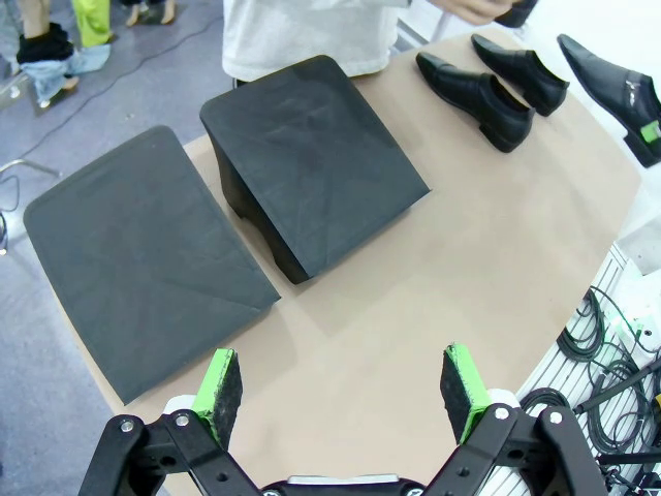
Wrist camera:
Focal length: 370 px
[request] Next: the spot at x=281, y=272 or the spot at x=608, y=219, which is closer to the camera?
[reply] spot at x=281, y=272
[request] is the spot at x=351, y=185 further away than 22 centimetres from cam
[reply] Yes.
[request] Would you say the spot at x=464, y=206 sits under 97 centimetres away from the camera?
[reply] Yes.
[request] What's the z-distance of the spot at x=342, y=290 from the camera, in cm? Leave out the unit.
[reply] 49
